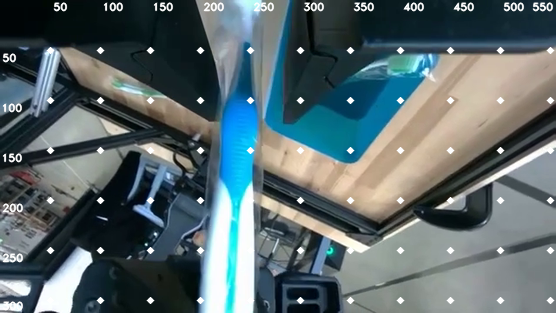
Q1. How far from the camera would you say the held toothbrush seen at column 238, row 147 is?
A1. 0.08 meters.

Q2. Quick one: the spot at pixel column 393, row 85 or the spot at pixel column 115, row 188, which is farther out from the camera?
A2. The spot at pixel column 115, row 188.

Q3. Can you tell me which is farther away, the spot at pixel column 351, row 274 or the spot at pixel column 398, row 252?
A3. The spot at pixel column 351, row 274.

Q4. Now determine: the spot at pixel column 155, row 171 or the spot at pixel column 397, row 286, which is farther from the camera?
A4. The spot at pixel column 397, row 286.

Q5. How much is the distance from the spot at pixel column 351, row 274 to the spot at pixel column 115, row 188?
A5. 3.01 meters.

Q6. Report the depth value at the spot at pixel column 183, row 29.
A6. 0.07 meters.

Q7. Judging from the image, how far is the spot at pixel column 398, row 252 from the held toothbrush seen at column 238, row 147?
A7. 2.96 meters.

